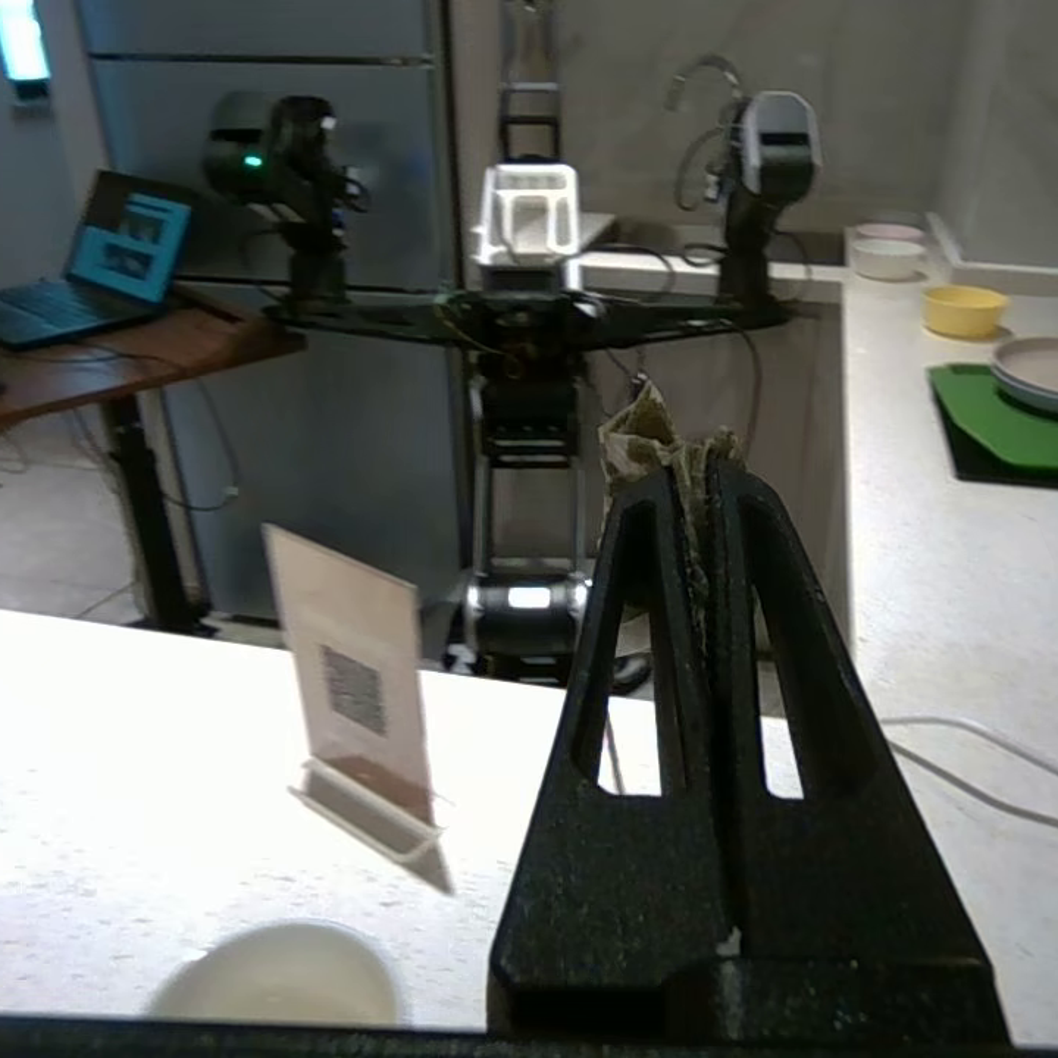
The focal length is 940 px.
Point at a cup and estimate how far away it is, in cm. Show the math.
Position in the image: (276, 979)
Edge pixels: (179, 968), (397, 975)
Size in pixels = sqrt((397 - 179)^2 + (975 - 968)^2) = 218 px
Real size: about 7.7 cm
Depth = focal length * real size / size in pixels = 940 * 7.7 / 218 = 33.2 cm
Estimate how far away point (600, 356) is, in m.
1.397
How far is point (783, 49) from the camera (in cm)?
174.8
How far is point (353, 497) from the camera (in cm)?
172.5
